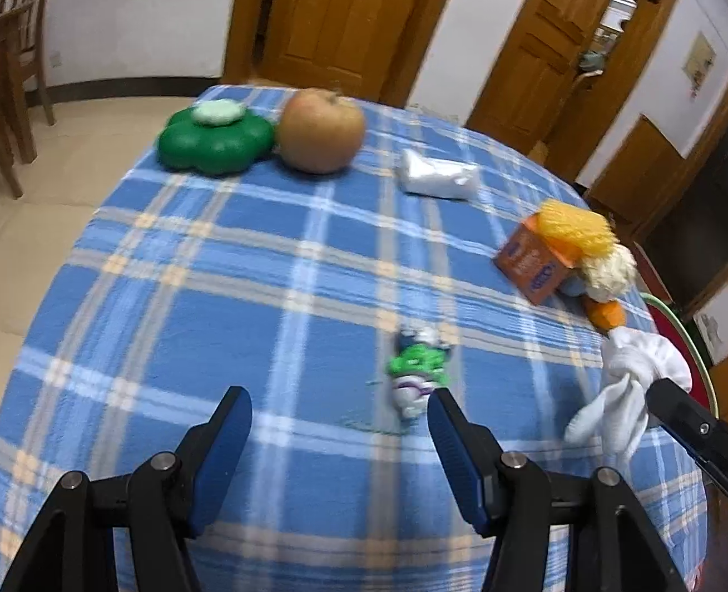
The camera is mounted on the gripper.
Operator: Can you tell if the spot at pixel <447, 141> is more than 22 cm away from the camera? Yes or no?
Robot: Yes
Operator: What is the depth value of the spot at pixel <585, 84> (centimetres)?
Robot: Approx. 232.6 cm
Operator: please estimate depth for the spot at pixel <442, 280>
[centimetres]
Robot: Approx. 21.6 cm
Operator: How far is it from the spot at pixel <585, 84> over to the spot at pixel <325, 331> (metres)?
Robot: Approx. 3.719 m
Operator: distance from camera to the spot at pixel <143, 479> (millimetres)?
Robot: Approx. 59 mm
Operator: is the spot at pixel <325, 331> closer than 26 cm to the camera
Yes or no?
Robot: Yes
